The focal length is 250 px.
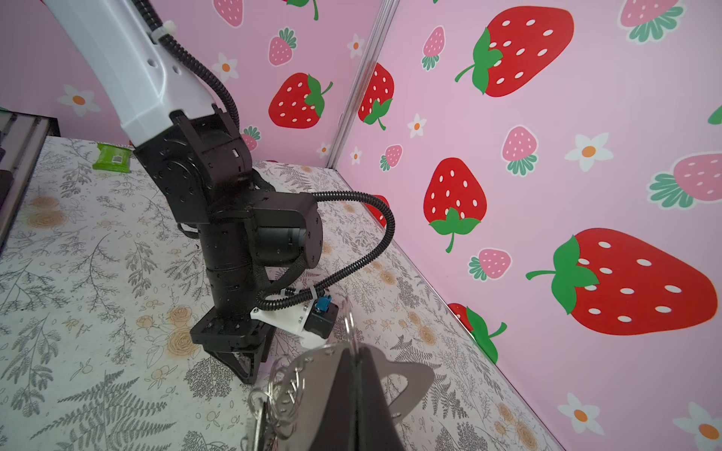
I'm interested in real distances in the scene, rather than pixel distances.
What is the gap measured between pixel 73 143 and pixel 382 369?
749 millimetres

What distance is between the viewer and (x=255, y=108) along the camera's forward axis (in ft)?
2.472

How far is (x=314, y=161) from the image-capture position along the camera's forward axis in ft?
3.185

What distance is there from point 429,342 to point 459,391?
0.089 metres

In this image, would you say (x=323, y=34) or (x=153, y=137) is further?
(x=323, y=34)

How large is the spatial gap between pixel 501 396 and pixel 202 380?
0.518 m

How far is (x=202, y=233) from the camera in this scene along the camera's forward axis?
24.4cm

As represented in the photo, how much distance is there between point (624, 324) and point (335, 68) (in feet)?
2.919

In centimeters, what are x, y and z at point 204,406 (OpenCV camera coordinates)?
(-18.0, 20.7, 29.8)

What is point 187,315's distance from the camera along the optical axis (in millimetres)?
365

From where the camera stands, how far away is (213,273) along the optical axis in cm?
26.0

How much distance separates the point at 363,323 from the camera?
0.482 m

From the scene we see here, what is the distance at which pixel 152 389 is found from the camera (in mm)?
291

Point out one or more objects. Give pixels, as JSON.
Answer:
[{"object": "keyring", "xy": [350, 329]}]

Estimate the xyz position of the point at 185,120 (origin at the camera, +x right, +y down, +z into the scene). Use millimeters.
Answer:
(-135, -73, 199)

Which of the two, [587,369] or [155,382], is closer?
[155,382]

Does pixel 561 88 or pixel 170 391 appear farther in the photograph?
pixel 561 88

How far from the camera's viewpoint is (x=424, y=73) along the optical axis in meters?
0.701
